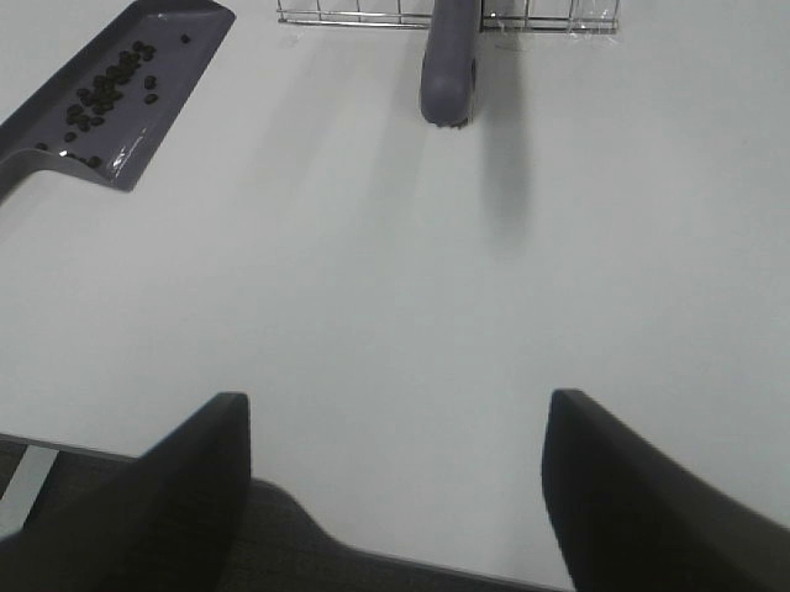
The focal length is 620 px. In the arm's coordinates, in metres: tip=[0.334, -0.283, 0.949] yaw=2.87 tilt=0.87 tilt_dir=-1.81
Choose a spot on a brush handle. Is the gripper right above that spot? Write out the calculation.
Brush handle: at (448, 67)
Where the gripper would land: (401, 549)
Error right in the image ≈ 0.028 m
Error up in the image ≈ 0.210 m
Image right, in the arm's axes = (cos(yaw), sin(yaw)) = (cos(2.87), sin(2.87)) = (-0.963, 0.268)
Image up, in the arm's axes = (-sin(yaw), cos(yaw)) = (-0.268, -0.963)
Move = error right · image right + error up · image up = 0.028 · (-0.963, 0.268) + 0.210 · (-0.268, -0.963) = (-0.083, -0.195) m
New position = tip + move = (0.334, -0.283) + (-0.083, -0.195) = (0.251, -0.478) m
Distance to move = √((-0.083)² + (-0.195)²) = 0.212 m
Lined up (within 0.02 m)? 0.212 ≥ 0.02, so no
